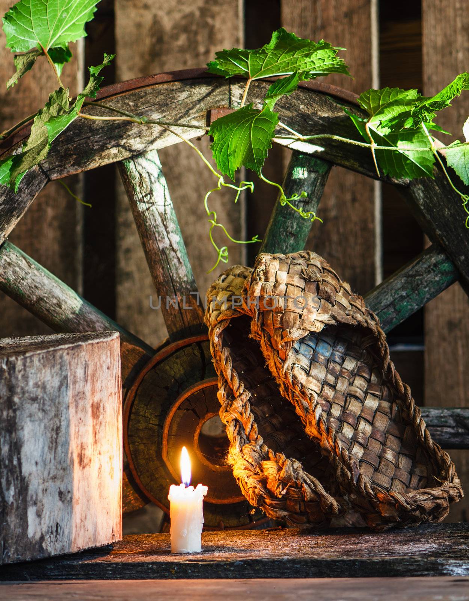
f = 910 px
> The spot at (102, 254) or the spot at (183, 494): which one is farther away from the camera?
The spot at (102, 254)
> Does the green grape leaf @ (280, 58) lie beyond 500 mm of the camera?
Yes
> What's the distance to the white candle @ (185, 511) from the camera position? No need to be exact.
~714 mm
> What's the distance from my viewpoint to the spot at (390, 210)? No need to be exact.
~1122 mm
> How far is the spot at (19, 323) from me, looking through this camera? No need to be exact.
~1088 mm
